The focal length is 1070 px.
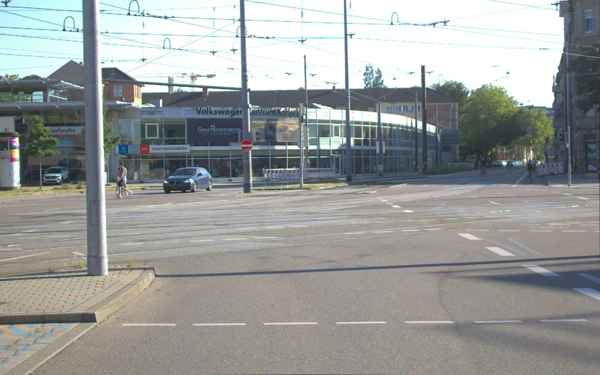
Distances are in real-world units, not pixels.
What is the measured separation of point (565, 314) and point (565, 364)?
3.12 m

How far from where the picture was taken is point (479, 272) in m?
15.8

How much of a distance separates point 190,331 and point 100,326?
86 centimetres

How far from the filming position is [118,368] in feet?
27.2

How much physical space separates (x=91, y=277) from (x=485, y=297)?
496 cm

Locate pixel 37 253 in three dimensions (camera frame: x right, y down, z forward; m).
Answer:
(-4.61, 1.22, 18.94)

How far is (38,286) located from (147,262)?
4.38 metres

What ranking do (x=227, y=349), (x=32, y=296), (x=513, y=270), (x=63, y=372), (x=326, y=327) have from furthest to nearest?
(x=513, y=270) > (x=32, y=296) > (x=326, y=327) > (x=227, y=349) > (x=63, y=372)

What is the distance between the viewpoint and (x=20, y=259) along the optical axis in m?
17.7

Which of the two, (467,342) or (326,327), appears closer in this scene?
(467,342)

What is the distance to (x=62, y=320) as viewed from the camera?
1020 centimetres

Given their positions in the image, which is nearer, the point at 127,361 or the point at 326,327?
the point at 127,361

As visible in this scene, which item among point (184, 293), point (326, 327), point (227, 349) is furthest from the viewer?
point (184, 293)

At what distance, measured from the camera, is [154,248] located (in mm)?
19406

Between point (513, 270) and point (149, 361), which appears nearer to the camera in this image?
point (149, 361)

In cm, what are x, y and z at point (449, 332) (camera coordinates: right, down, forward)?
(145, 142, 1028)

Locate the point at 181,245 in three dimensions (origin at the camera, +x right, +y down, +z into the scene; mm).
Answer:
(-2190, 1147, 20163)

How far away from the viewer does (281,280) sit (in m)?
14.6

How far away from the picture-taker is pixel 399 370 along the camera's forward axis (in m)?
8.17

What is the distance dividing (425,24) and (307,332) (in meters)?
21.7

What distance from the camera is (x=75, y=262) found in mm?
16995

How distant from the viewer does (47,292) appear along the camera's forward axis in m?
12.1

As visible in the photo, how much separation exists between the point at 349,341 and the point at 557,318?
2.79 m
